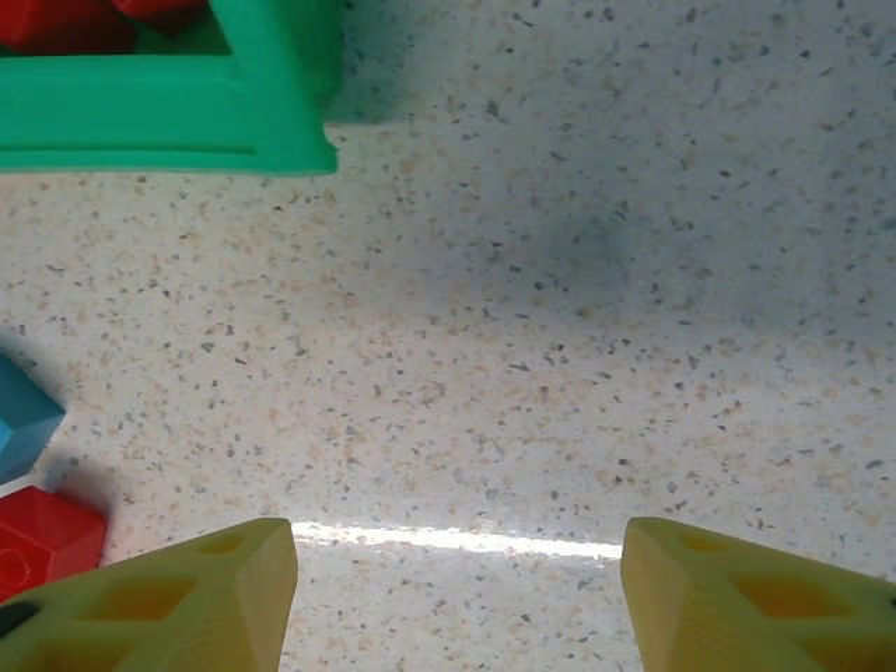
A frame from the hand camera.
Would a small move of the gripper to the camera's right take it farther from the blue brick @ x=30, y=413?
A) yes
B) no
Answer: A) yes
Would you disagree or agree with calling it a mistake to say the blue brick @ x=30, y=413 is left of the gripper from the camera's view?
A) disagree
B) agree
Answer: A) disagree
